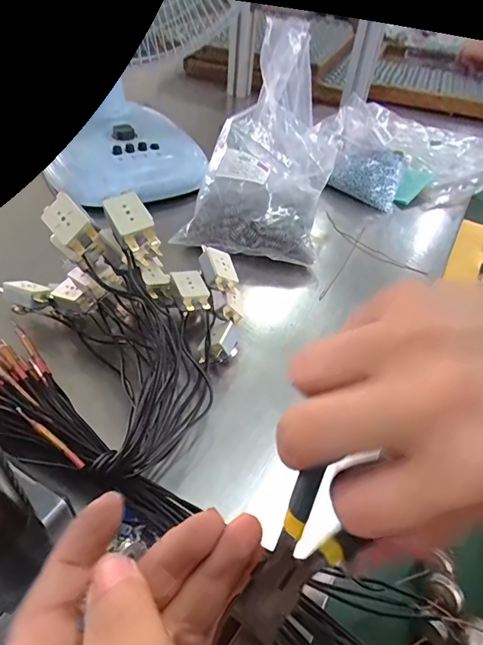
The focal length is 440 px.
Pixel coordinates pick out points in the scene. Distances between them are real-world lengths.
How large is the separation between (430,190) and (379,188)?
105 mm

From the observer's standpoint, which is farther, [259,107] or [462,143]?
[462,143]

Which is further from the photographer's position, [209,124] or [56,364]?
[209,124]

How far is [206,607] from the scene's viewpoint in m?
0.154

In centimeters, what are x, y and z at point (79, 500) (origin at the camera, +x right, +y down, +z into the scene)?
(-12.3, 13.6, 33.4)

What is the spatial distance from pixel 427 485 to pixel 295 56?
0.620 metres

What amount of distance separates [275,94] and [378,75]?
22.97 inches

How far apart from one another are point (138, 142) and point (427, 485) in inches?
23.48

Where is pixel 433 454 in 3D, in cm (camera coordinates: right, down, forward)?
(5.8, 4.0, 13.3)

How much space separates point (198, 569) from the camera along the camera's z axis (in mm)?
154

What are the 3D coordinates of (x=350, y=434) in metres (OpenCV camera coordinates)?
(0.036, 0.037, 0.144)

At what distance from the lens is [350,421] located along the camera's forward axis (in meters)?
0.144

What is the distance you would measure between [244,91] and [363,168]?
444 millimetres

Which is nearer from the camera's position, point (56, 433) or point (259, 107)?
point (56, 433)

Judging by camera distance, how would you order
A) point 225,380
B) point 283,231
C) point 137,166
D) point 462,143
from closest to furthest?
point 225,380
point 283,231
point 137,166
point 462,143

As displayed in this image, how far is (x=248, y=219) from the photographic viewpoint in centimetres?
51.2

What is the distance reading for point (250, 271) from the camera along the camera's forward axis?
0.542 meters

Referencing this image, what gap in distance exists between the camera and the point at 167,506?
0.282 m

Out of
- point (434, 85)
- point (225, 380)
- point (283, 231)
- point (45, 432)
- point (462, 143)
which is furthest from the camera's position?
point (434, 85)

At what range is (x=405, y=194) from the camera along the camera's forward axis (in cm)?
66.3

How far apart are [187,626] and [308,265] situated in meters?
0.413

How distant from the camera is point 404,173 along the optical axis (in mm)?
673

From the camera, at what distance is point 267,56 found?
589mm
